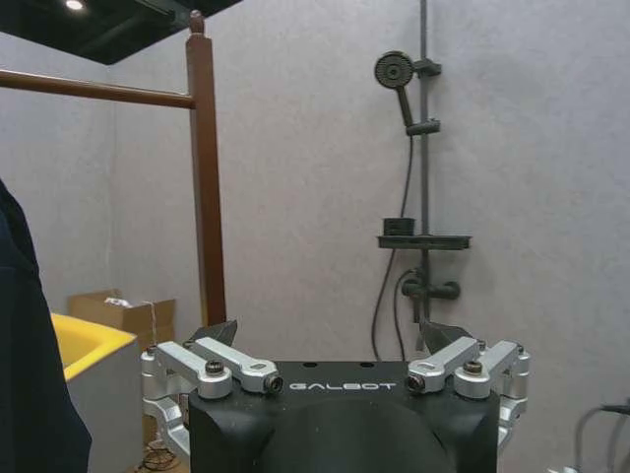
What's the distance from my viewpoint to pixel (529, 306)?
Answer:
1.147 m.
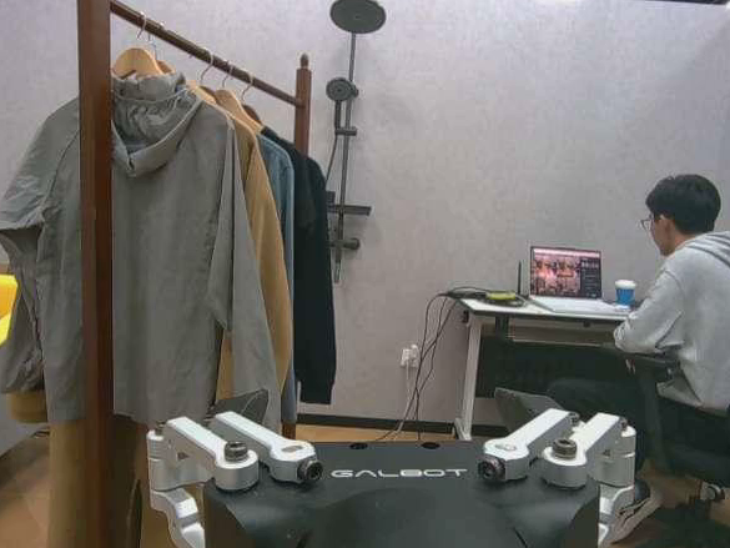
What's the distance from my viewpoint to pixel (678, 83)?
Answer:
2.408 m.
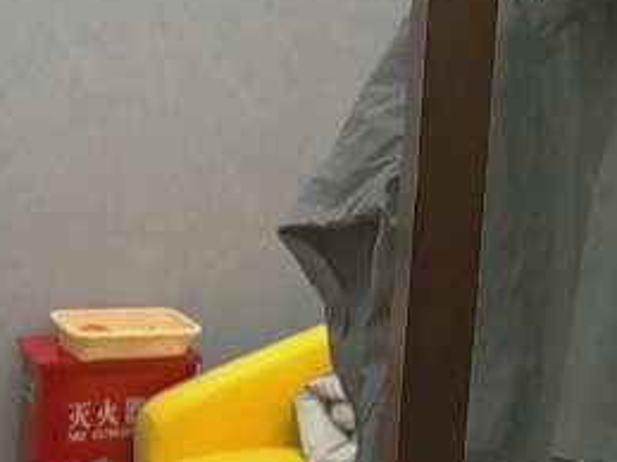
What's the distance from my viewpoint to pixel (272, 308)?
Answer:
2.266 m.
